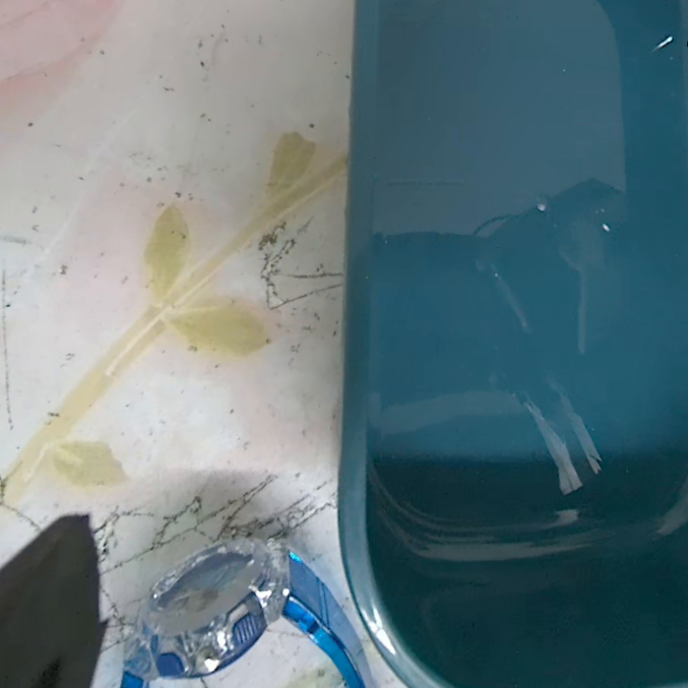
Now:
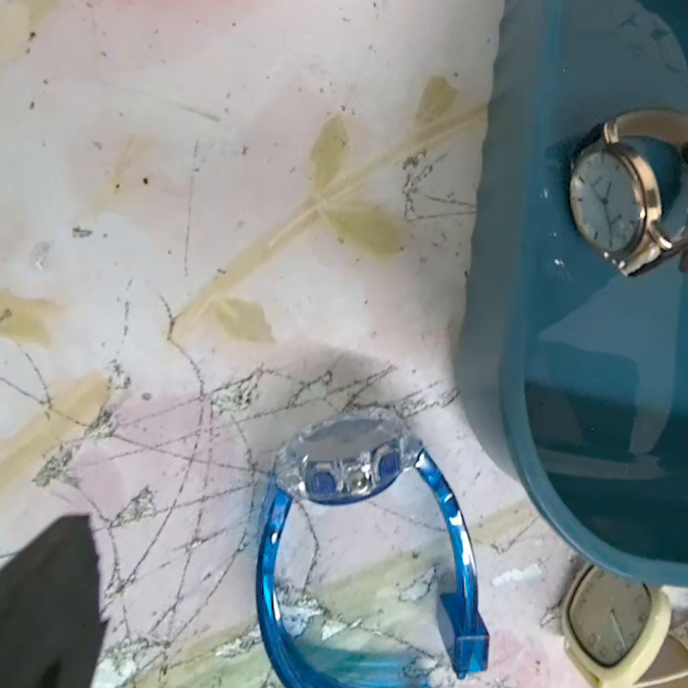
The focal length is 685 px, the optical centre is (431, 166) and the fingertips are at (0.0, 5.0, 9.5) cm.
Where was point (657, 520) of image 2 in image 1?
[574, 616]
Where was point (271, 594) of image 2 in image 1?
out of view
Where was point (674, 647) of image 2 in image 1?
out of view
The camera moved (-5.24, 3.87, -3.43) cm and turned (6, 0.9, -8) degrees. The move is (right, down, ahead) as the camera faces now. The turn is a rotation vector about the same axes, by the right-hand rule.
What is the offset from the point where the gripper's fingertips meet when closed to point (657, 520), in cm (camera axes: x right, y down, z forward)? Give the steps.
Match in image 1: (574, 616)
Lens distortion: small
Corrected for the turn = (574, 616) rotated by (-6, -0.9, 8) degrees = (500, 742)
Disparity in y = 742 - 520 = 222 px
Pixels from centre = 742 - 166 = 576 px
Depth = (focal length * move down - pixels from centre * move ahead) / disparity = (685 * 3.87 - 576 * (-3.43)) / 222 = (2650.95 - (-1975.68)) / 222 = 4626.63 / 222 = 20.8 cm
Right of the camera: about 6.9 cm
Down from the camera: about 10.1 cm
From the fingertips = (right, down, depth) - fingertips = (6.9, 10.1, 20.8) - (0.0, 5.0, 9.5) = (6.9, 5.1, 11.3) cm
Between the fingers? no
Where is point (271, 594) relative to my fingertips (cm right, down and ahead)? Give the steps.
Match in image 1: out of view, so can't triangulate
Depth: about 19.2 cm
Right of the camera: about -4.5 cm
Down from the camera: about 11.2 cm
From the fingertips = (right, down, depth) - fingertips = (-4.5, 11.2, 19.2) - (0.0, 5.0, 9.5) = (-4.5, 6.2, 9.7) cm
Between the fingers? no
